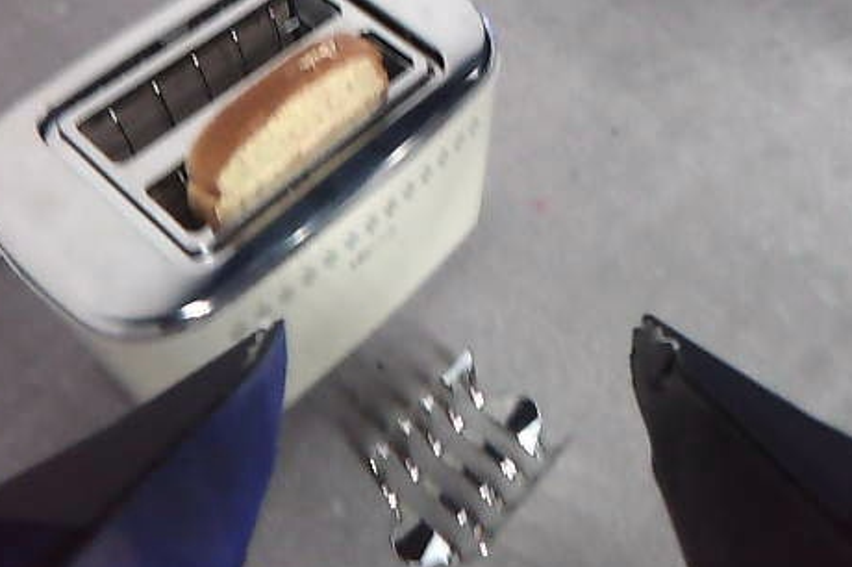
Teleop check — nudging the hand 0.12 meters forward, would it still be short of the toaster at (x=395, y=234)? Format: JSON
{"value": true}
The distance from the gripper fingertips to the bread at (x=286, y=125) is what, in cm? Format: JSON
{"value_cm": 24.4}
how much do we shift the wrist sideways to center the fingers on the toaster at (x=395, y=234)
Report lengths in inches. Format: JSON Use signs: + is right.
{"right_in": -1.4}
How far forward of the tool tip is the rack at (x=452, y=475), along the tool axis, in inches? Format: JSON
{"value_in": 11.2}
